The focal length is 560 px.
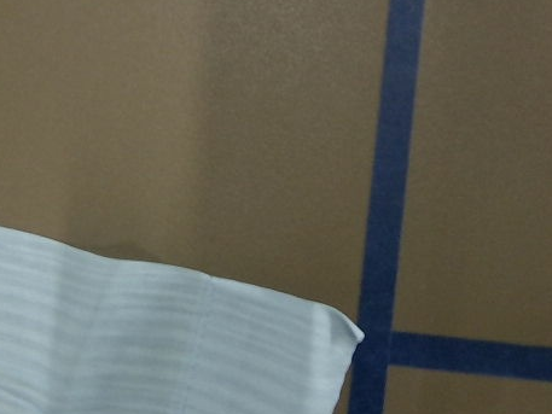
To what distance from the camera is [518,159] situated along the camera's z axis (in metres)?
0.167

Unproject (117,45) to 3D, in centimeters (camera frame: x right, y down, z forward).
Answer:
(-4.8, -4.9, 16.6)

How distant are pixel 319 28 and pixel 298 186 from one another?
4.7 centimetres

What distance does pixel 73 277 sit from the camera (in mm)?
162

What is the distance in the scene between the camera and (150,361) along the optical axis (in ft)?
0.525

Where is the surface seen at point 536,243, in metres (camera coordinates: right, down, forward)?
(0.075, 0.011, 0.167)

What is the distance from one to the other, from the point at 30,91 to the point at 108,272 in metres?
0.060

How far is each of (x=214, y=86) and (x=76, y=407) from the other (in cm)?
10.3

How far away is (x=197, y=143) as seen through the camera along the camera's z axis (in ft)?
0.544

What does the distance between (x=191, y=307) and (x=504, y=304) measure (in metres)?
0.091

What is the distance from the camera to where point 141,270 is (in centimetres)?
16.2

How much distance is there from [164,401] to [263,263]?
4.9 cm

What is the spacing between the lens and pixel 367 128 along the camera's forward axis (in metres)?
0.167

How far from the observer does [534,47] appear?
0.169m

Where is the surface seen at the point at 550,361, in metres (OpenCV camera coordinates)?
(0.078, 0.044, 0.165)

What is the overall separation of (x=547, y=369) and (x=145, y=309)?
11.7cm

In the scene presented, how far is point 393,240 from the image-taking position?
0.543 ft

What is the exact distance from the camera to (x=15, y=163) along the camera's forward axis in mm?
165
